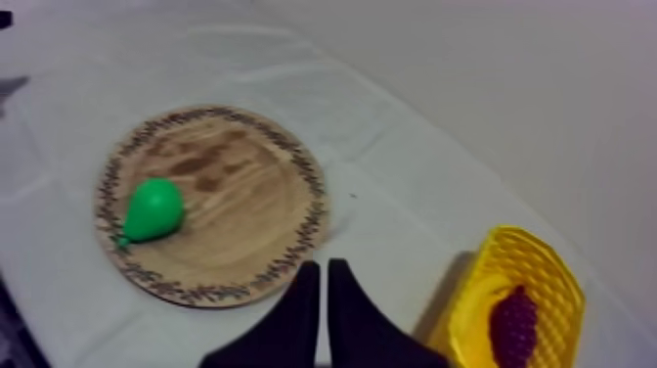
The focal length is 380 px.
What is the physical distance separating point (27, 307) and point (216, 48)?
52.0 centimetres

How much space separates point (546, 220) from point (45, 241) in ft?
2.539

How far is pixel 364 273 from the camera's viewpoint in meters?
0.460

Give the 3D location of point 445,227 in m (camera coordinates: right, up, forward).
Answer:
(0.155, -0.061, 0.540)

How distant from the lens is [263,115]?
566mm

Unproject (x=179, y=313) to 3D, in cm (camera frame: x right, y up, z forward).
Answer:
(-17.2, -13.8, 36.7)

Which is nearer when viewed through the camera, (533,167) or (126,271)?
(126,271)

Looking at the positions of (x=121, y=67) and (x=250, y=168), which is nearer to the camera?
(x=250, y=168)

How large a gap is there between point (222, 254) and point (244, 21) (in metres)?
0.505

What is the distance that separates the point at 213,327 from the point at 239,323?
2.8 cm

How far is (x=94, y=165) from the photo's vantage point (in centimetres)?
43.3

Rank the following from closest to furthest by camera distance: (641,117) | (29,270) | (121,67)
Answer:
(29,270) < (641,117) < (121,67)

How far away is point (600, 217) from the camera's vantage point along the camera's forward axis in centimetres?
55.1

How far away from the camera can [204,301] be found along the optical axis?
0.374 metres

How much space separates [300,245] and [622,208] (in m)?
0.538

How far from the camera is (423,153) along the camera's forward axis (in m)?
0.618

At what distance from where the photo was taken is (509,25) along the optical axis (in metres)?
0.521

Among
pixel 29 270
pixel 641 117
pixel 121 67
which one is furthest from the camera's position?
pixel 121 67

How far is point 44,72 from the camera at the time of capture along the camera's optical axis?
492 mm

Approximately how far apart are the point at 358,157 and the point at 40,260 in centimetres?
46.3

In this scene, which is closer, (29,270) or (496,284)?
(29,270)

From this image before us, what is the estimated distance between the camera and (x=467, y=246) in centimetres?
53.1

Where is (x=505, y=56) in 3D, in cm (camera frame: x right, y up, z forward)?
(26.8, 20.8, 54.6)
